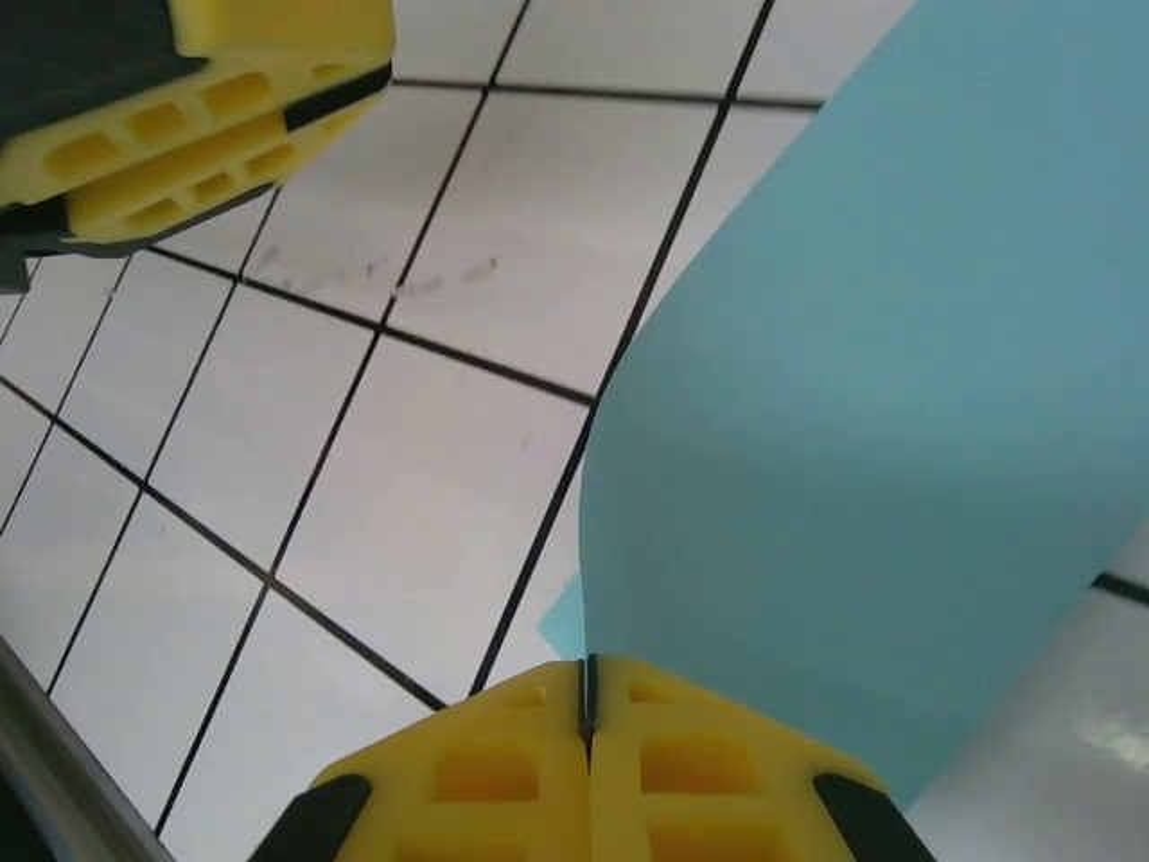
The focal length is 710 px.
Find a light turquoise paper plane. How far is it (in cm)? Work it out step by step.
Position in the image: (868, 458)
Opposite edges: (732, 218), (1129, 532)
Apparent size = √((1129 - 732)² + (532 - 218)²) = 506 px
True size ≈ 11.9 cm
Distance from the camera = focal length × true size / apparent size = 710 × 11.9 / 506 = 16.7 cm
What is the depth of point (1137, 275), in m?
0.149
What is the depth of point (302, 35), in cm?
9.9
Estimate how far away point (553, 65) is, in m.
0.253
